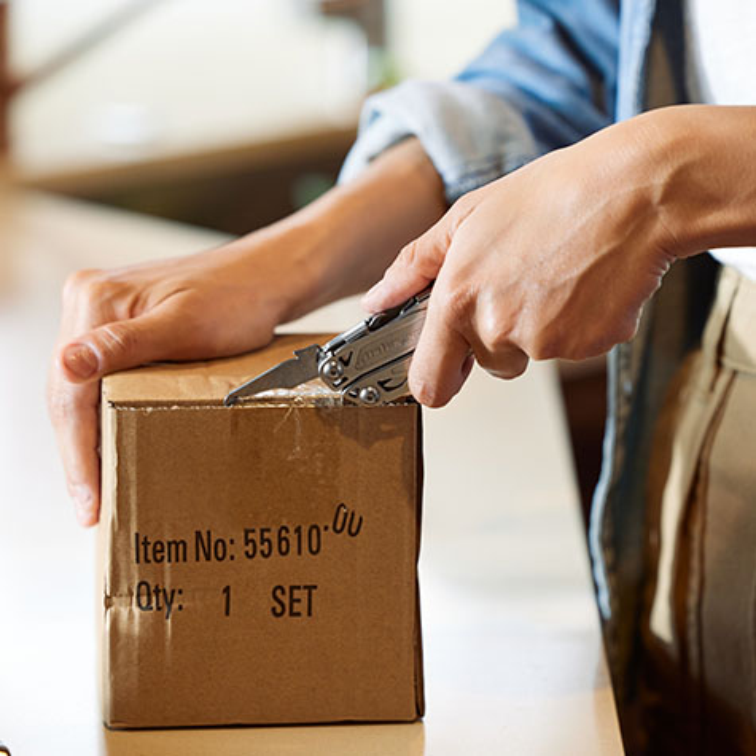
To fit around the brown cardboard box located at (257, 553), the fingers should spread 124 millimetres.
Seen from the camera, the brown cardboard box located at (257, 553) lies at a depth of 676 millimetres.
